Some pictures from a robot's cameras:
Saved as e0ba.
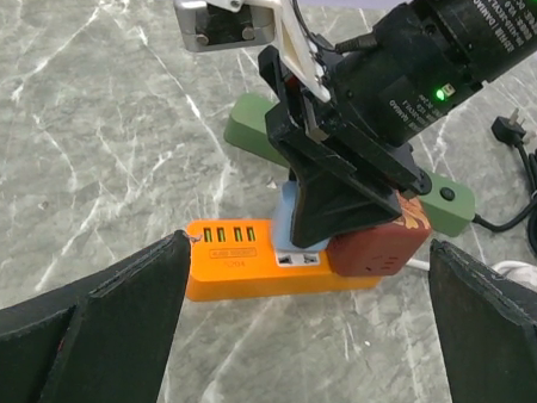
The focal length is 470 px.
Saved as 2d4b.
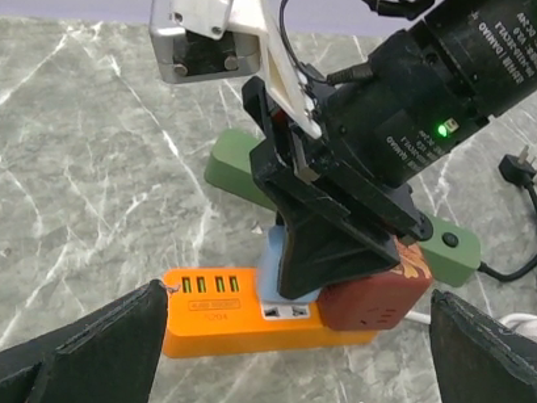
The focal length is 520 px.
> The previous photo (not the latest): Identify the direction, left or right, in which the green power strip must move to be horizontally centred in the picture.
Left
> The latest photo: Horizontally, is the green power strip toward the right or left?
Right
